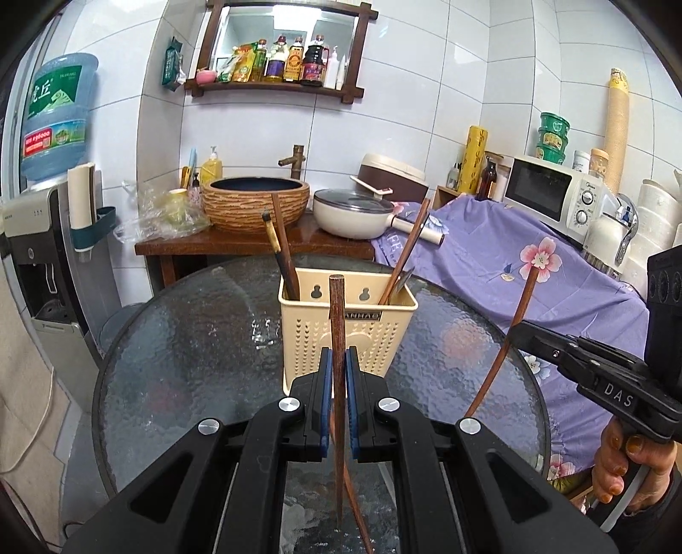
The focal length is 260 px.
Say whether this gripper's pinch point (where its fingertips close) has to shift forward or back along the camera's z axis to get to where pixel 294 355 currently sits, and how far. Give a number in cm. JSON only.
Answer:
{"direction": "forward", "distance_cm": 15.2}

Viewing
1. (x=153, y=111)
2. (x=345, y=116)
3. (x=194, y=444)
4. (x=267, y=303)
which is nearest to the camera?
(x=194, y=444)

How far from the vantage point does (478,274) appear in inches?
30.37

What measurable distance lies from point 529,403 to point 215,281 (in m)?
0.677

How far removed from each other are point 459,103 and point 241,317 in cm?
142.5

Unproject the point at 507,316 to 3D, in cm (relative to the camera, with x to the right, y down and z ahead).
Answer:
(49.1, 8.8, 65.4)

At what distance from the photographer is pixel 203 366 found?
336mm

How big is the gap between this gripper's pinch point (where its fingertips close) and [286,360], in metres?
0.176

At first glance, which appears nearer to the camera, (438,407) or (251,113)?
(438,407)

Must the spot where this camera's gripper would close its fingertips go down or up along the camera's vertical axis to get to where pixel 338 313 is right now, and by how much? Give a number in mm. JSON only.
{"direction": "up", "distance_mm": 23}

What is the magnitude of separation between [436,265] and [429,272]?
0.036m

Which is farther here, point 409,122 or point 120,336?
point 409,122

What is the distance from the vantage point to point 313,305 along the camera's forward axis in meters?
0.245

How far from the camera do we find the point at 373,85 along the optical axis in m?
0.928

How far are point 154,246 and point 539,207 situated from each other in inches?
53.47

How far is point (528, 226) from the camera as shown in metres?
0.759

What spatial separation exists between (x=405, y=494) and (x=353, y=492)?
24.0 centimetres

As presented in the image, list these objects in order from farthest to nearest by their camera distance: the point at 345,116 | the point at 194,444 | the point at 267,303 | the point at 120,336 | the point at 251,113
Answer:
the point at 345,116, the point at 251,113, the point at 267,303, the point at 120,336, the point at 194,444

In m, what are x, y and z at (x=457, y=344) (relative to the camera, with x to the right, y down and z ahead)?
(0.228, 0.113, 0.465)

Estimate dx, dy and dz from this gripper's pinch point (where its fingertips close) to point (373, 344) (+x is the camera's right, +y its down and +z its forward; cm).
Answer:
(3.7, 3.0, 15.5)

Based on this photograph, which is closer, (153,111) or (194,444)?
(194,444)

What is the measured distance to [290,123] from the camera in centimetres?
96.4

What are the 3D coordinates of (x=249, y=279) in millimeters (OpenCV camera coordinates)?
(-207, -15, 569)

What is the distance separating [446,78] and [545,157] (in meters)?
0.652

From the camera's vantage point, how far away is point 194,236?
0.733 metres

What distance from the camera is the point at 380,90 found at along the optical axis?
94.9cm

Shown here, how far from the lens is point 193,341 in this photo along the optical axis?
375mm
